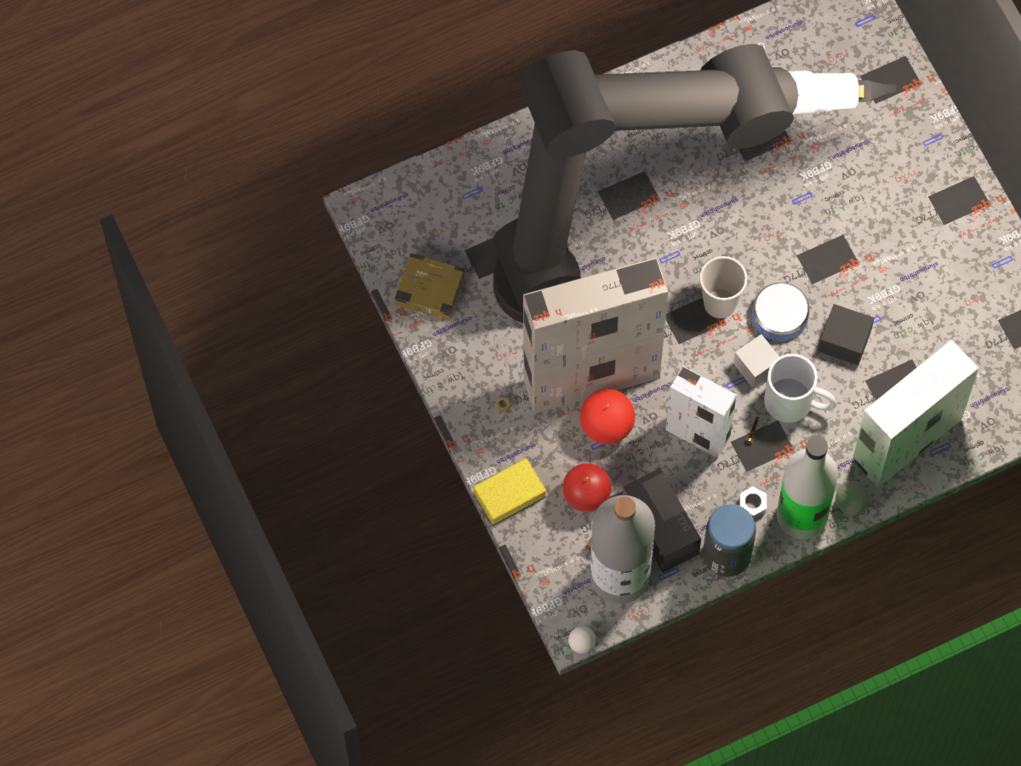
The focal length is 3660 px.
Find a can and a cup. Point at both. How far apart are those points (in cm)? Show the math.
Can: at (780, 311), depth ≈ 548.6 cm
Cup: at (722, 285), depth ≈ 552.2 cm
Offset across the image ≈ 9.4 cm
Depth offset = 552.2 - 548.6 = 3.6 cm
Total distance = √(offset across the image² + depth offset²) = √(9.4² + 3.6²) = 10.1 cm
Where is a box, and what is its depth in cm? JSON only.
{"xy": [915, 414], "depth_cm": 523.6}
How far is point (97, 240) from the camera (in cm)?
628.2
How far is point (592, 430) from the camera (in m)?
5.40
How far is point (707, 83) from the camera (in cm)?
503.0
